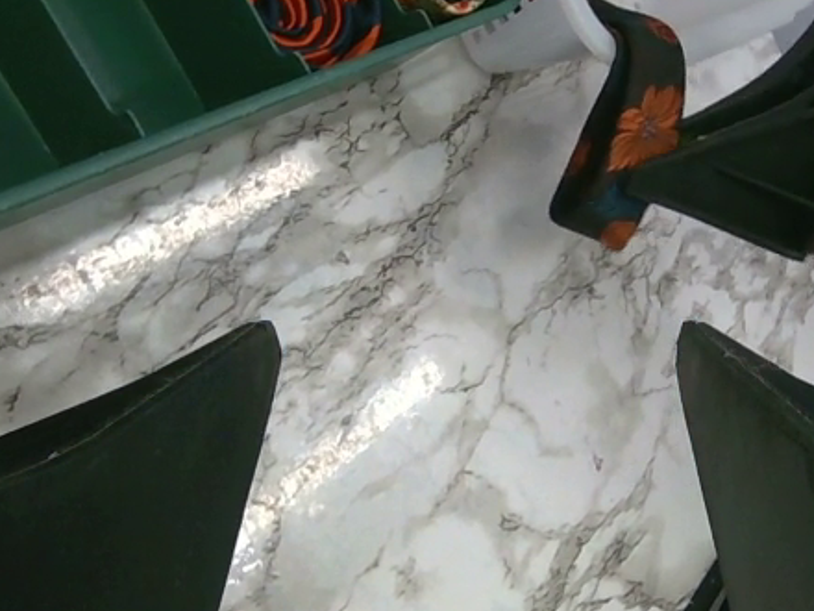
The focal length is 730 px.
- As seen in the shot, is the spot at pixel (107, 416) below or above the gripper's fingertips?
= below
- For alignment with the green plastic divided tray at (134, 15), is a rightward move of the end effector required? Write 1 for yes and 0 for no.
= 0
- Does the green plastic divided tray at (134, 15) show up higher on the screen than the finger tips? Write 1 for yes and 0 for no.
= 1
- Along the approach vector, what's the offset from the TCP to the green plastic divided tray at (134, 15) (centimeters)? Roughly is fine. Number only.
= 17
